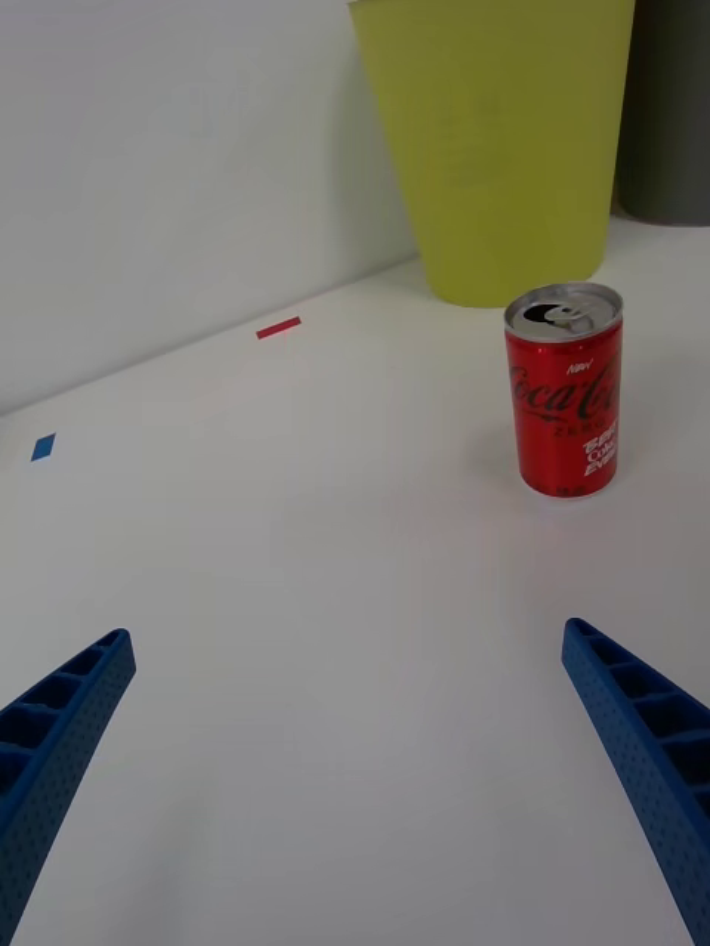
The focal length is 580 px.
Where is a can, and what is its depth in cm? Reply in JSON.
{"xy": [565, 393], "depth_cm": 26.6}
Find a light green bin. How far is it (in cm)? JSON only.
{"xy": [496, 150], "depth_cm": 40.0}
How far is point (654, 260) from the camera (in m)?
0.48
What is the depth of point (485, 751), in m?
0.22
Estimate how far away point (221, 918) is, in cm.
20.1
